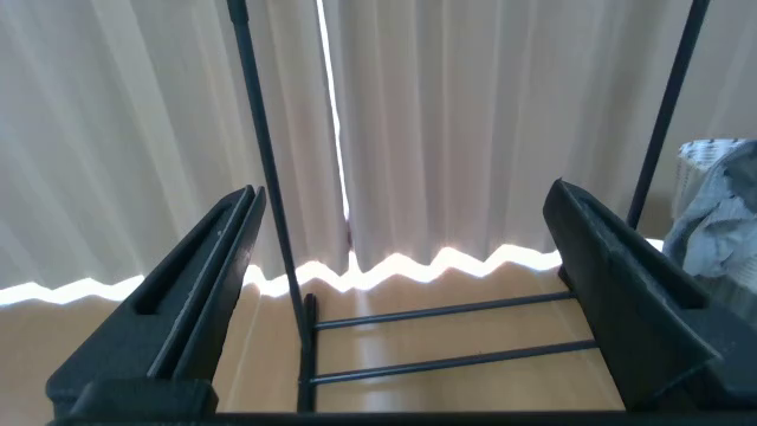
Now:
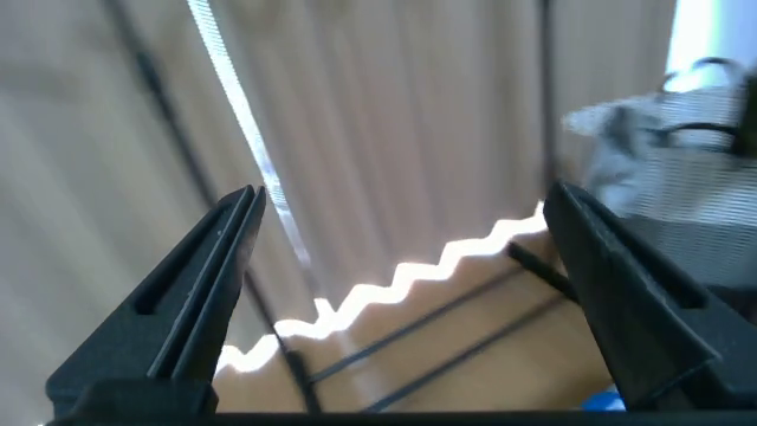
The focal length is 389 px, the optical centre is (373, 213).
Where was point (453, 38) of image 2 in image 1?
[575, 21]
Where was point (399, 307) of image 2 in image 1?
[423, 287]
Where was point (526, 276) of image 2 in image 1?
[573, 306]
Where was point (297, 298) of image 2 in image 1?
[331, 247]
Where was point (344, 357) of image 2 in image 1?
[355, 317]
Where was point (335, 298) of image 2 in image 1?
[367, 260]
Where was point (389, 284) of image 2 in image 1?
[427, 263]
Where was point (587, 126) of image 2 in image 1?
[705, 160]
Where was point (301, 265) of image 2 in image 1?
[344, 218]
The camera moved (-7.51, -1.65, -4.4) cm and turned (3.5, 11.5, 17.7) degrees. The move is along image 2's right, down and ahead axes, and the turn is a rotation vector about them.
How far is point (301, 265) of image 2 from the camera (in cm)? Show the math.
In image 1: (344, 218)
Lens distortion: small
With the camera's turn undone = (344, 218) rotated by (-3.5, -11.5, -17.7) degrees = (271, 263)
Shift in x = 271 - 301 = -30 px
Pixels from centre = 271 - 373 = -102 px
Depth = (focal length · move right - pixels from centre · move ahead) / shift = (389 · (-7.51) - (-102) · (-4.4)) / (-30) = (-2921.39 - 448.8) / (-30) = -3370.19 / (-30) = 112.3 cm
